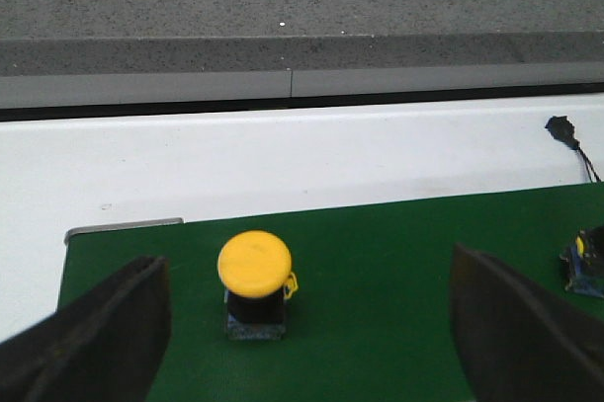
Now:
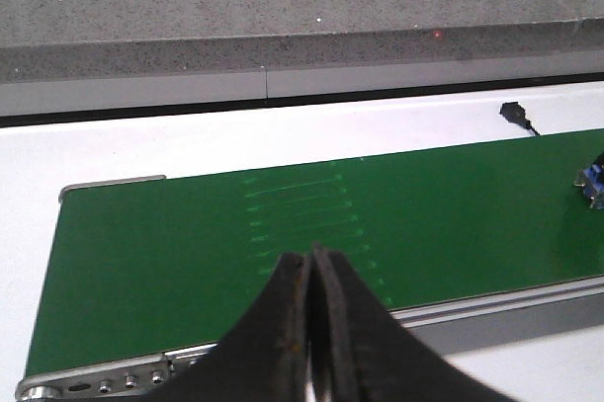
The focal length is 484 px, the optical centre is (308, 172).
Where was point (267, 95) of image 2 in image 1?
[292, 94]
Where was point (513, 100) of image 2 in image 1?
[563, 112]
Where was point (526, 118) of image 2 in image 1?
[574, 137]
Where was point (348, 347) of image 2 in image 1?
on the gripper
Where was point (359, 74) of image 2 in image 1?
[395, 77]
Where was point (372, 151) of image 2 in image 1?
[404, 171]
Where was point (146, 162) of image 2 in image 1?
[159, 174]
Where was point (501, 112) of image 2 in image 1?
[548, 126]
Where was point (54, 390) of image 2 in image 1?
out of view
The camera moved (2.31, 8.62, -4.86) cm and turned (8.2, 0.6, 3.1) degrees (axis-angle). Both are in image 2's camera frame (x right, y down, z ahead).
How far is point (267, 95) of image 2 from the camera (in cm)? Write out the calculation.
Same point in image 1: (292, 94)
Lens distortion: small
Corrected for the turn = (292, 94) rotated by (-8.2, -0.6, -3.1) degrees = (285, 165)
Parallax in y = 165 - 95 = 70 px
Pixels from centre = 165 - 172 = -7 px
Depth = (focal length * move down - pixels from centre * move ahead) / parallax = (484 * 8.62 - (-7) * (-4.86)) / 70 = (4172.08 - 34.02) / 70 = 4138.06 / 70 = 59.1 cm
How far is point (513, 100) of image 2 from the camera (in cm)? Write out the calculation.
Same point in image 1: (563, 112)
Lens distortion: small
Corrected for the turn = (563, 112) rotated by (-8.2, -0.6, -3.1) degrees = (553, 168)
Parallax in y = 168 - 100 = 68 px
Pixels from centre = 168 - 172 = -4 px
Depth = (focal length * move down - pixels from centre * move ahead) / parallax = (484 * 8.62 - (-4) * (-4.86)) / 68 = (4172.08 - 19.44) / 68 = 4152.64 / 68 = 61.1 cm
